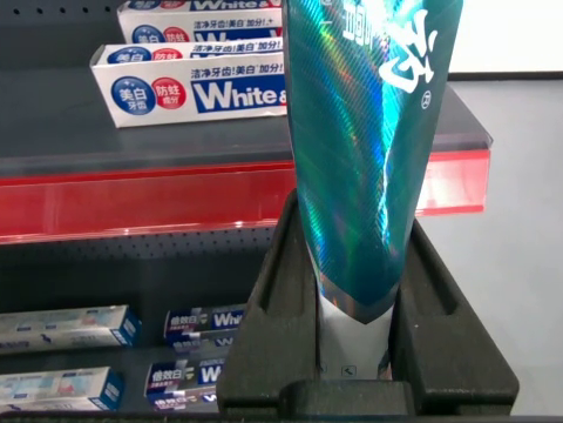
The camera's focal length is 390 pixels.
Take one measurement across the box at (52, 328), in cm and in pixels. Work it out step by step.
Actual size ≈ 6.4 cm
Edges: (51, 310), (54, 350)
Size in pixels = √((54 − 51)² + (350 − 310)²) = 40 px
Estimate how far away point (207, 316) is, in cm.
56.3
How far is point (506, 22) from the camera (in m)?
1.910
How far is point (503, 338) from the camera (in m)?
1.060
